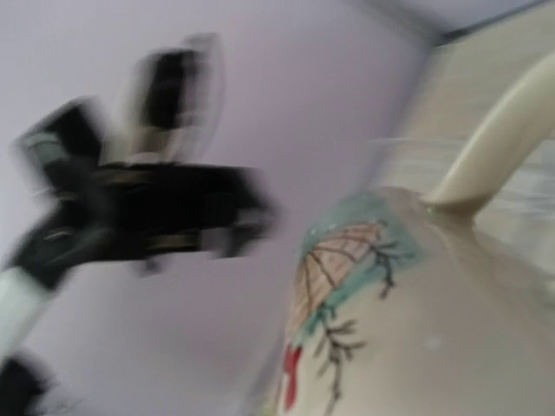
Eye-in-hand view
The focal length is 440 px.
Distance of the surface at <256, 53> from camera < 500 millimeters? Yes or no?
=> No
Distance of the surface at <106, 45> from camera < 300 millimeters? Yes or no?
=> No
Distance of the surface at <264, 289> from camera < 1000 millimeters? Yes or no?
=> Yes
Distance of the surface at <359, 100> from camera < 300 millimeters? Yes or no?
=> No
Distance of the surface at <276, 308> from camera < 400 millimeters? Yes or no?
=> No
